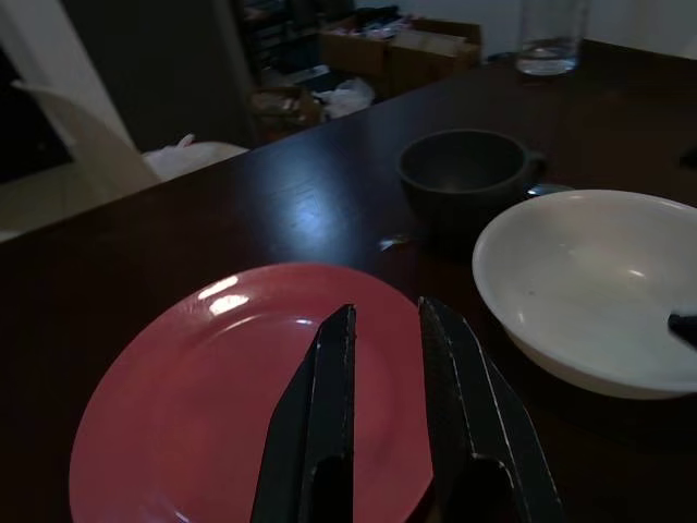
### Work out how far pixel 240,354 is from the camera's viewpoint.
296 mm

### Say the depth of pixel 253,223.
424 mm

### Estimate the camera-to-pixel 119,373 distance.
278 mm

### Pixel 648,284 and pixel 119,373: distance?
343 mm

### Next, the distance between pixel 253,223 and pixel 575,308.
285 mm

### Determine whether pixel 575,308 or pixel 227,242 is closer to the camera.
Pixel 575,308

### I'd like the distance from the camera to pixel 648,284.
283 mm

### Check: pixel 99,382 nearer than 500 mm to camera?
Yes

